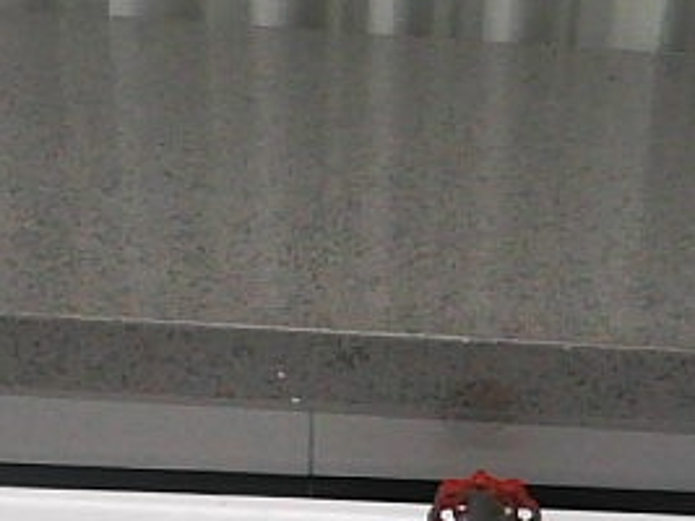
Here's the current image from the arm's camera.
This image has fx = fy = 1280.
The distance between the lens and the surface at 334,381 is 622 millimeters.
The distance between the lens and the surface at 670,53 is 1152 millimeters.
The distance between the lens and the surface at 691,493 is 641 millimeters.
